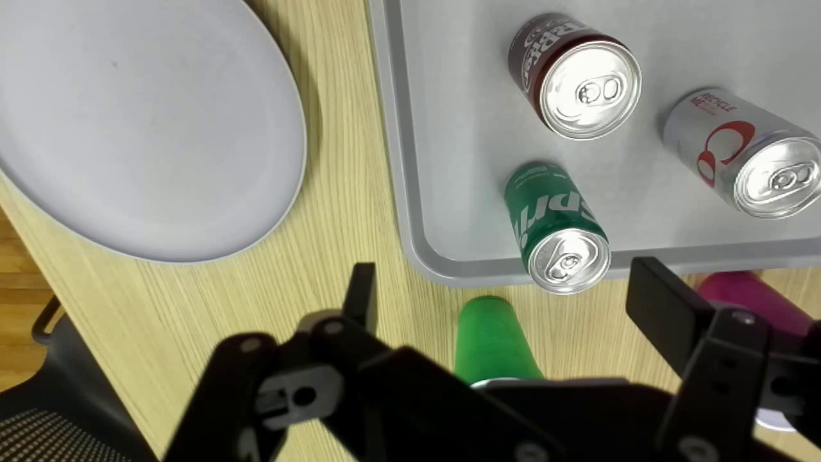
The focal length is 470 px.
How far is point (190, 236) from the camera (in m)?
0.427
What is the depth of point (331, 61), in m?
0.353
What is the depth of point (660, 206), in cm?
40.4
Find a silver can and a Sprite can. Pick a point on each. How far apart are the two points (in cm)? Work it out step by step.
Silver can: pixel (748, 151), depth ≈ 27.4 cm
Sprite can: pixel (557, 230), depth ≈ 29.8 cm
Difference in the image plane ≈ 11.4 cm
Depth difference = 29.8 - 27.4 = 2.4 cm
Distance = sqrt(difference in the image plane^2 + depth difference^2) = sqrt(11.4^2 + 2.4^2) = 11.6 cm
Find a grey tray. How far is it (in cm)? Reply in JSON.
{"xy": [465, 130], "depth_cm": 37.4}
